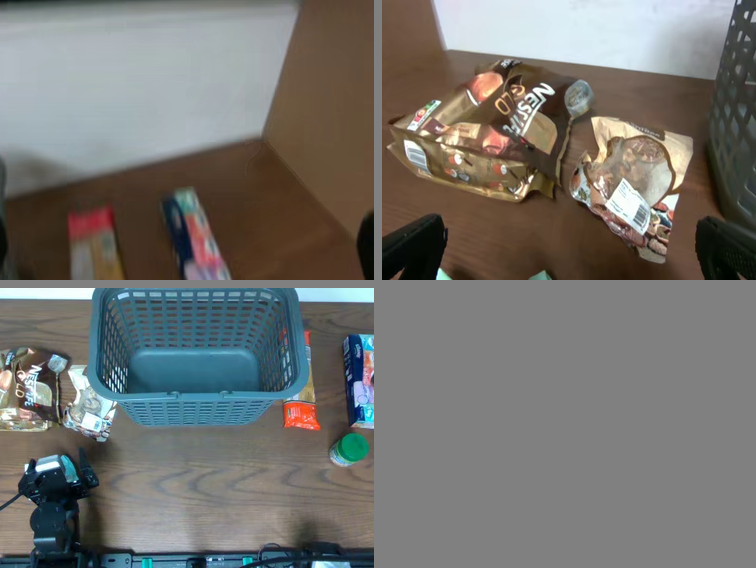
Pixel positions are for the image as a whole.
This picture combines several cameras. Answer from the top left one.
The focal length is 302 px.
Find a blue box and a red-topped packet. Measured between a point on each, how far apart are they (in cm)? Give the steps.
Blue box: at (195, 242), depth ≈ 53.8 cm
Red-topped packet: at (95, 252), depth ≈ 53.4 cm
Offset across the image ≈ 17.9 cm
Depth offset = 53.8 - 53.4 = 0.4 cm
Distance = sqrt(offset across the image^2 + depth offset^2) = sqrt(17.9^2 + 0.4^2) = 17.9 cm
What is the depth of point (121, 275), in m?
0.515
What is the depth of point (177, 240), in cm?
54.3
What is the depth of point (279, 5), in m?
0.625
